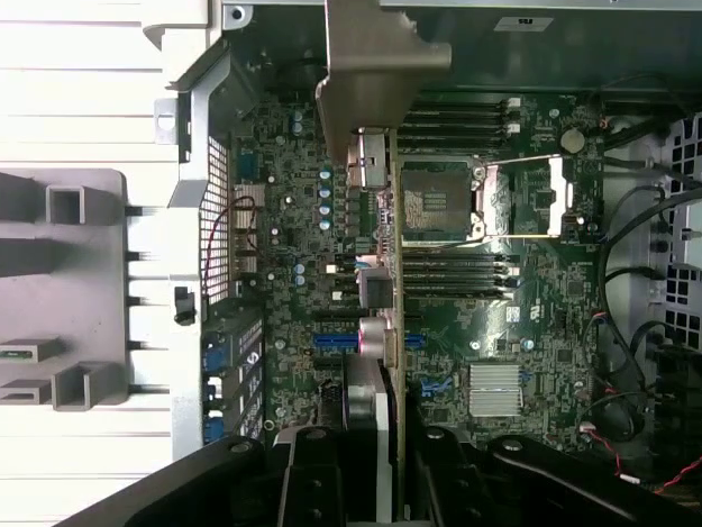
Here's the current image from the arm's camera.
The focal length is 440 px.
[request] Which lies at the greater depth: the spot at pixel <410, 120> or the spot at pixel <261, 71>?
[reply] spot at pixel <410, 120>
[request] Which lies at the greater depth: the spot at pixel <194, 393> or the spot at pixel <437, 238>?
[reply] spot at pixel <437, 238>
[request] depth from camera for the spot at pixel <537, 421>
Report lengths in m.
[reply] 0.379
